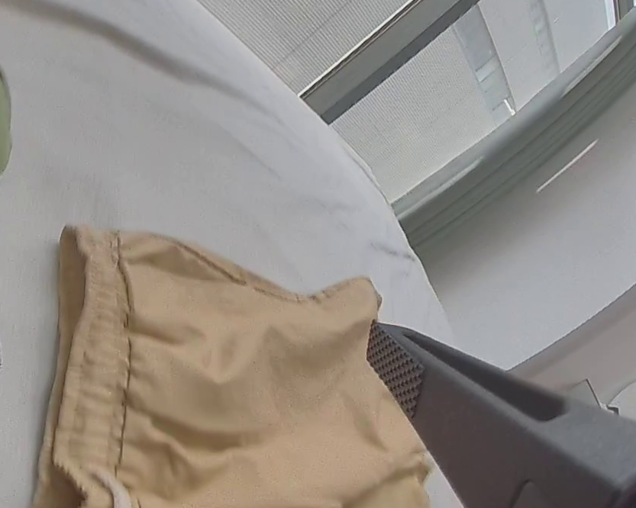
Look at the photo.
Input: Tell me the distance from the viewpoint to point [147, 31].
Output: 1.4 feet
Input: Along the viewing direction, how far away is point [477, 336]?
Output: 6.9 feet
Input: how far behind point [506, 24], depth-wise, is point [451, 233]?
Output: 2.6 feet
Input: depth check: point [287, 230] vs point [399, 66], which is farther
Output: point [399, 66]
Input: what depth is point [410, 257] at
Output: 4.3 feet
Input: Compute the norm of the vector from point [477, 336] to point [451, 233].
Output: 1.8 feet
